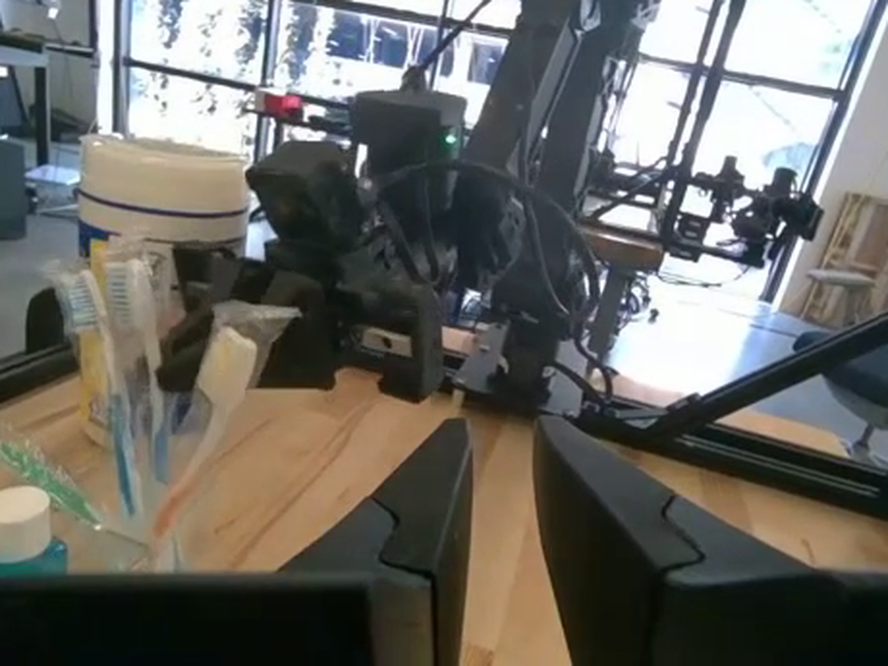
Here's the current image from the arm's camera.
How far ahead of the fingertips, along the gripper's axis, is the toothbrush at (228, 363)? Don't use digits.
one hundred fourteen millimetres

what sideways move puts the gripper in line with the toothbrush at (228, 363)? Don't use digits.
left: ninety-two millimetres

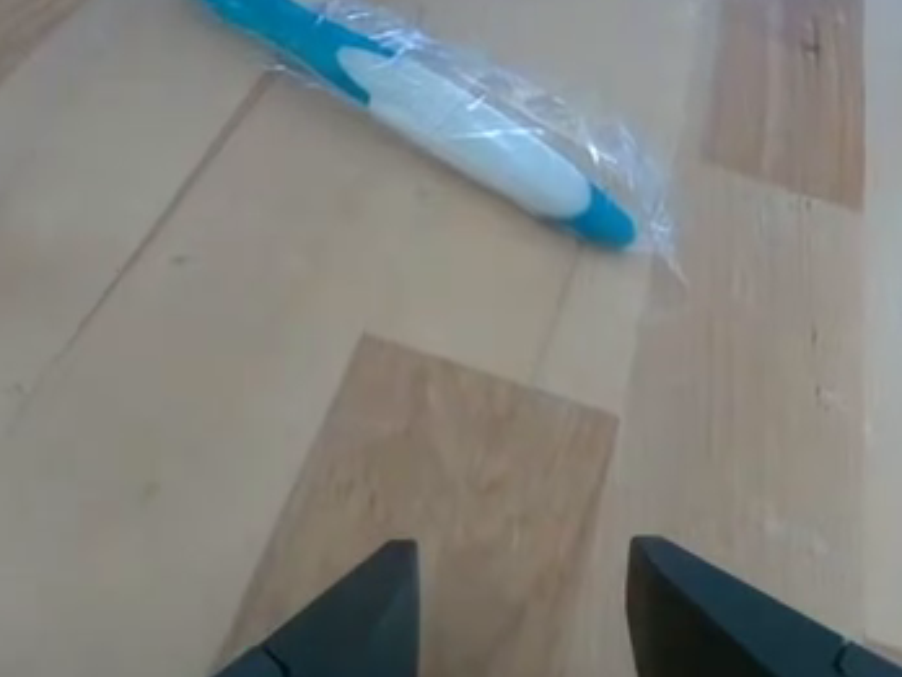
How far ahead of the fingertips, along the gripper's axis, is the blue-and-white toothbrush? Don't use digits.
eighty-seven millimetres

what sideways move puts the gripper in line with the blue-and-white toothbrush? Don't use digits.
left: twenty millimetres

